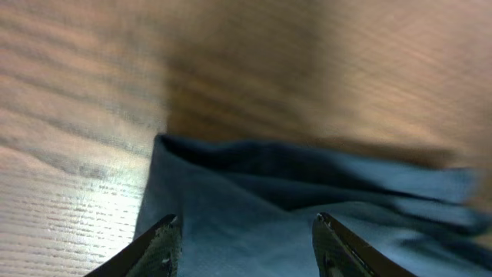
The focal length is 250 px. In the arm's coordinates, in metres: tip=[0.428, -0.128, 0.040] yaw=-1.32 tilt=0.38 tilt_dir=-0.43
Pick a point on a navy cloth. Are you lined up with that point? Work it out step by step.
Navy cloth: at (247, 189)
Spot straight below the gripper: (226, 186)
Error right in the image ≈ 0.013 m
Error up in the image ≈ -0.003 m
Image right, in the arm's axes = (cos(yaw), sin(yaw)) = (cos(-1.32), sin(-1.32)) = (0.248, -0.969)
Image up, in the arm's axes = (-sin(yaw), cos(yaw)) = (0.969, 0.248)
Move = error right · image right + error up · image up = 0.013 · (0.248, -0.969) + (-0.003) · (0.969, 0.248) = (0.000, -0.013) m
New position = tip + move = (0.428, -0.128) + (0.000, -0.013) = (0.428, -0.141) m
Distance to move = √(0.000² + (-0.013)²) = 0.013 m
Lined up (within 0.02 m)? 0.013 < 0.02, so yes
